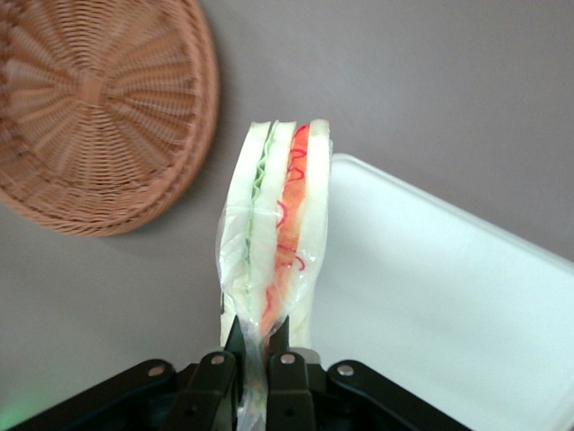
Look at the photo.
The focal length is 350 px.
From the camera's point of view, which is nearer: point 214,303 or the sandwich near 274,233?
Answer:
sandwich near 274,233
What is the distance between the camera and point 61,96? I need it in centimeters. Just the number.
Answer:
37.3
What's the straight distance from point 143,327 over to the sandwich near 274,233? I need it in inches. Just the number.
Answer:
14.0
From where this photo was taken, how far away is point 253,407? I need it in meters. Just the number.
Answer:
0.132
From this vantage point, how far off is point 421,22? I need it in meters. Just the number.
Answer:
0.328
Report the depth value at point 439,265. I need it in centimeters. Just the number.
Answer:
36.9
